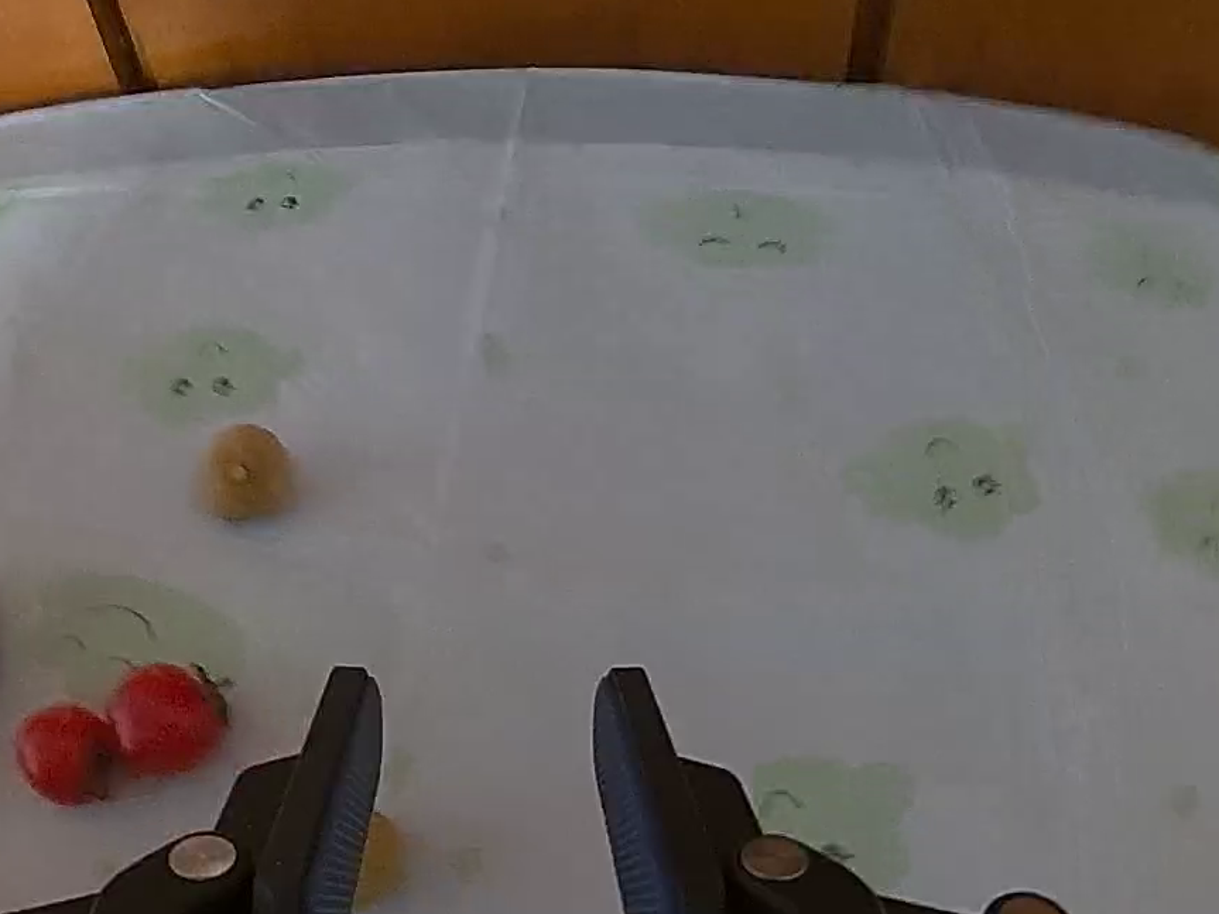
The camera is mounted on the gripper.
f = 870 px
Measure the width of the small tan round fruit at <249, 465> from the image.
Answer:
roughly 2.6 cm
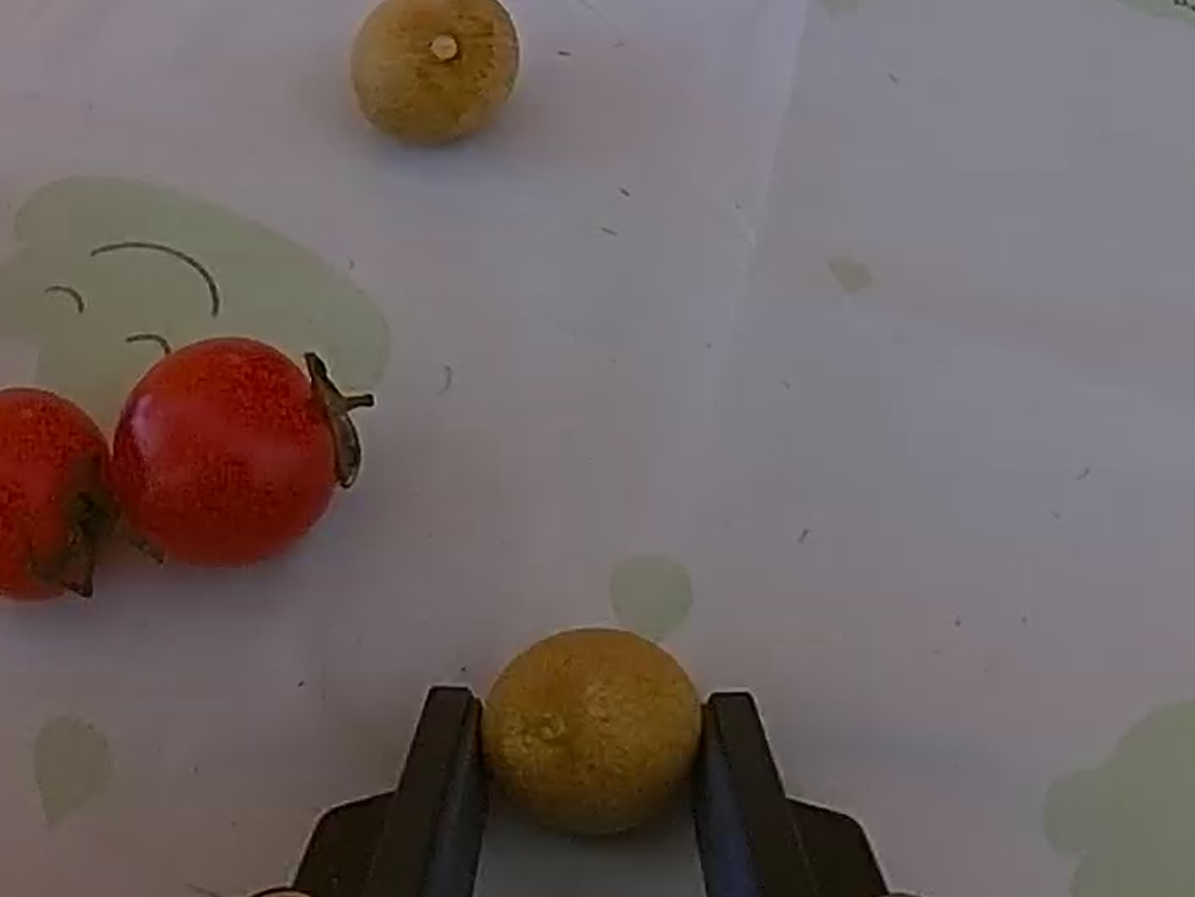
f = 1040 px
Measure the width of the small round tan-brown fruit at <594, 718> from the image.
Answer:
roughly 2.3 cm
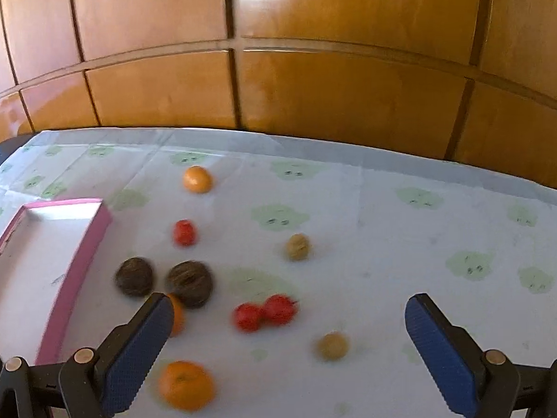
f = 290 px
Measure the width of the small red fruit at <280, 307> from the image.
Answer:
roughly 2.7 cm
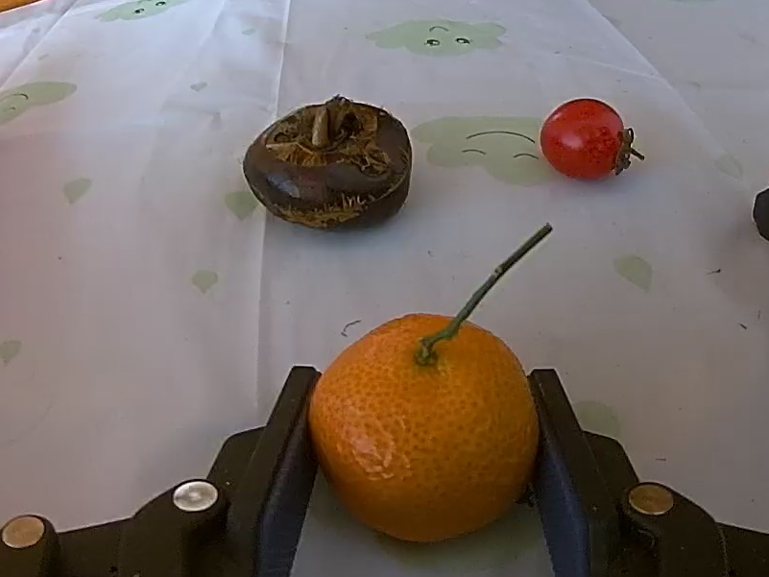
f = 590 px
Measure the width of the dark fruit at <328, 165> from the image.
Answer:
roughly 4.9 cm
